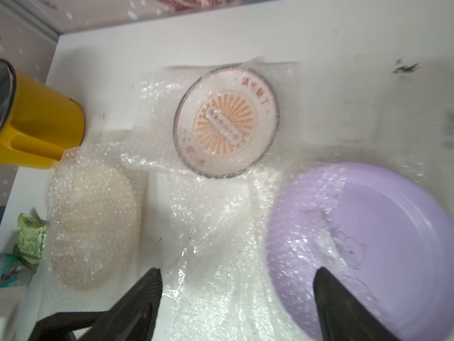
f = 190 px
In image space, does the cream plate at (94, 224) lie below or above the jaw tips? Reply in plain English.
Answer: The cream plate at (94, 224) appears above the jaw tips in the photo.
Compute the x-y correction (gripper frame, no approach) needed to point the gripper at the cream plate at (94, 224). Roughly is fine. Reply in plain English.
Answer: It's 24 centimeters left and 13 centimeters down.
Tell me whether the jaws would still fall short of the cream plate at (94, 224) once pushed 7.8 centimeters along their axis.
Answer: yes
